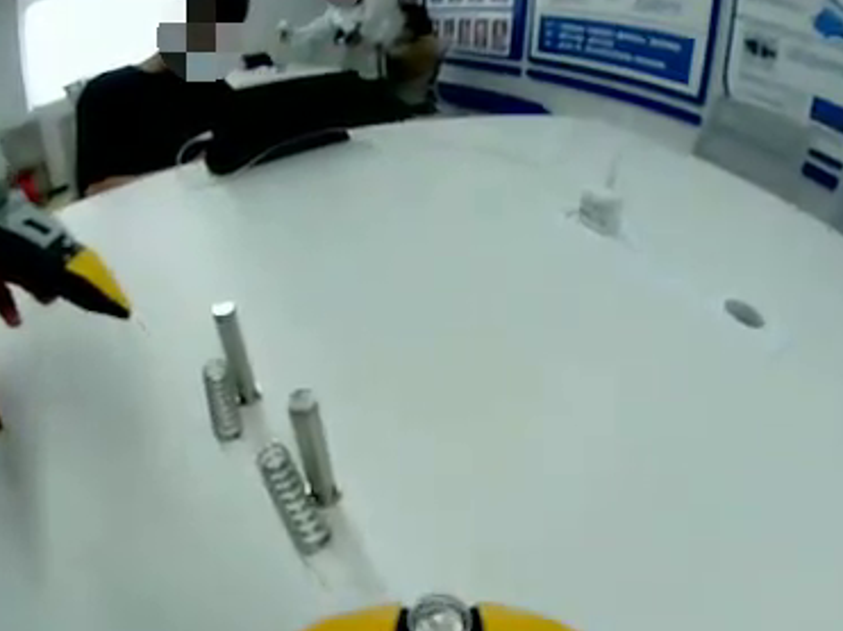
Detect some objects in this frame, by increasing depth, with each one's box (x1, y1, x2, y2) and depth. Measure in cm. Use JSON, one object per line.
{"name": "small white plastic object", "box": [577, 188, 623, 236], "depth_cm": 41.0}
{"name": "gray chair", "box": [693, 98, 834, 220], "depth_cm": 130.8}

